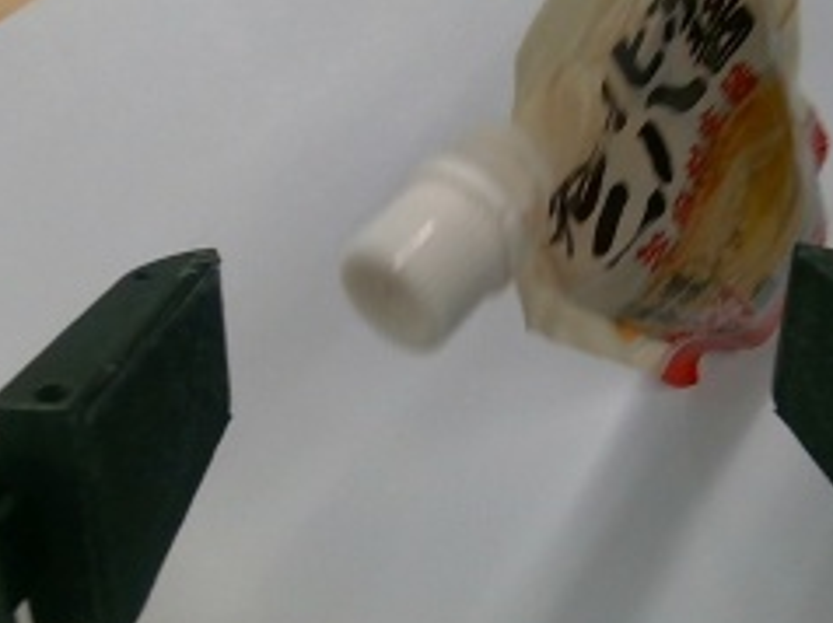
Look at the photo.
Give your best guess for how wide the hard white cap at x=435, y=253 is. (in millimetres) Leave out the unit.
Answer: 18
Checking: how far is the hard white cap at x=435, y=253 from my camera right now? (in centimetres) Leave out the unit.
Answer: 9.6
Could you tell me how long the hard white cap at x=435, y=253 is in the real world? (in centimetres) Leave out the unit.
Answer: 3.2
